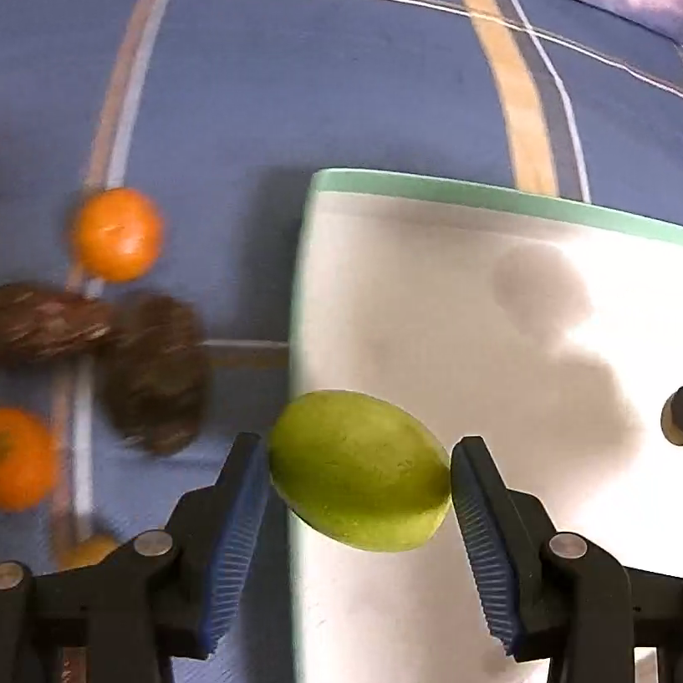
The large green fruit sits eleven centimetres from the camera.
